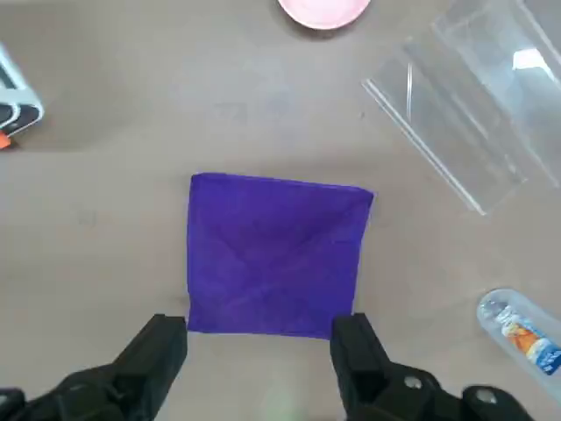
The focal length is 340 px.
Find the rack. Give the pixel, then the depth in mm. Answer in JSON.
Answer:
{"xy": [464, 113], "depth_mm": 521}

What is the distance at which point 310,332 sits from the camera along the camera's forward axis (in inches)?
24.24

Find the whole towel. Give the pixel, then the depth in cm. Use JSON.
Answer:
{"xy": [276, 254], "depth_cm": 57.2}

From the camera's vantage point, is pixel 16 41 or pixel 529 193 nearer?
pixel 16 41

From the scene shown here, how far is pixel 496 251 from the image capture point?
58.4 centimetres

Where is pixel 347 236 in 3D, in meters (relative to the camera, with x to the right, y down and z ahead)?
(0.107, 0.037, 0.565)

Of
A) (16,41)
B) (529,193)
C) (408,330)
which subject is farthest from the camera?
(408,330)

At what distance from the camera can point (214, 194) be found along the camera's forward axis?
54.1cm

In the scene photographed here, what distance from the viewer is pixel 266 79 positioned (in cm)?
49.9

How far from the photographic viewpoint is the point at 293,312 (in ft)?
1.979

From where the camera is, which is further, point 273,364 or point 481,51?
point 273,364

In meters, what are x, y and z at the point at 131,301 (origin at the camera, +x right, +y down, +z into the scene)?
(-0.266, 0.152, 0.590)

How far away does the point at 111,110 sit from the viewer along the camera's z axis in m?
0.504

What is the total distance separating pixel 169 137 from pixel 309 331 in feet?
1.348

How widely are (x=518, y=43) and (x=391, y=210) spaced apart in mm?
305

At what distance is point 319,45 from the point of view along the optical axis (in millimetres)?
489

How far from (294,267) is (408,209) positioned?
214 mm

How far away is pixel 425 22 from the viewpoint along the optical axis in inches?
19.05

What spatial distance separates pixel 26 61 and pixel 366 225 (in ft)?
1.856
